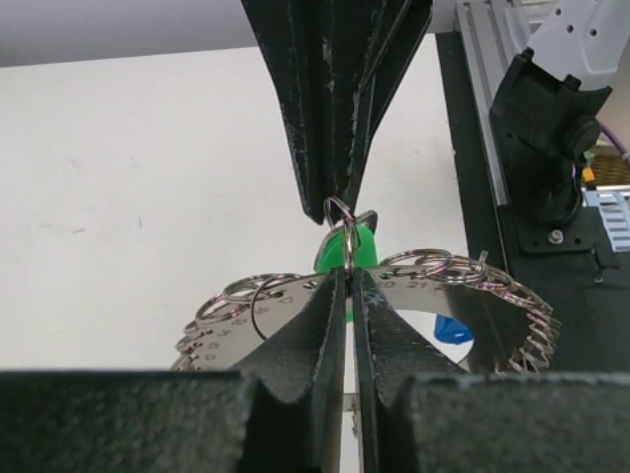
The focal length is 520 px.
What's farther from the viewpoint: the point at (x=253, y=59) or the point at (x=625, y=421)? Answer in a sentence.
Between the point at (x=253, y=59) and the point at (x=625, y=421), the object deeper in the scene is the point at (x=253, y=59).

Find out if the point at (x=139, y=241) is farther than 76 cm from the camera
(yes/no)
no

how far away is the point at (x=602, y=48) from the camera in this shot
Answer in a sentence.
Measured from the camera, the point at (x=602, y=48) is 37.9 cm away.

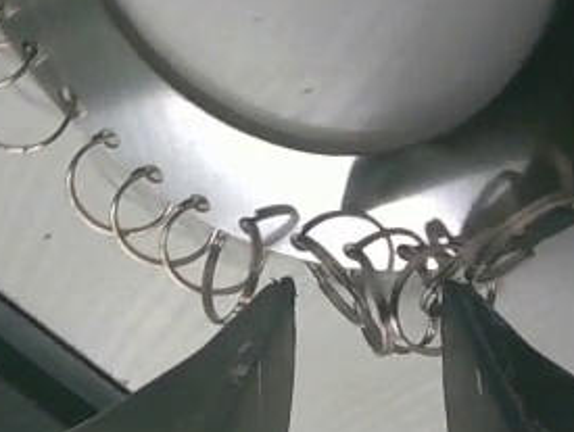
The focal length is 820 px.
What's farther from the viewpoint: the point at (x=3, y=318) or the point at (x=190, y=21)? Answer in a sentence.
Between the point at (x=3, y=318) and the point at (x=190, y=21), the object deeper in the scene is the point at (x=3, y=318).

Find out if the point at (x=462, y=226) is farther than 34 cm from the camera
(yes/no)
no

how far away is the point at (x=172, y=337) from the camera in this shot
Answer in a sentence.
Measured from the camera, the point at (x=172, y=337) is 21.6 cm away.

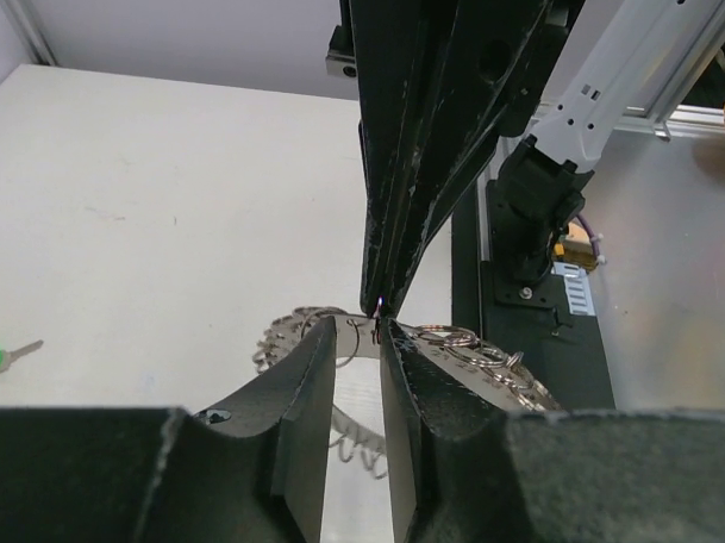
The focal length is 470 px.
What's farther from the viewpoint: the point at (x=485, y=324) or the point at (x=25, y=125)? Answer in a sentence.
Between the point at (x=485, y=324) and the point at (x=25, y=125), the object deeper in the scene is the point at (x=25, y=125).

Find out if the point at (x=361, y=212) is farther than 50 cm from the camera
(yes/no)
yes

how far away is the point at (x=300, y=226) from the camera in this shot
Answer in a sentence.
Measured from the camera, the point at (x=300, y=226) is 58.8 cm away.

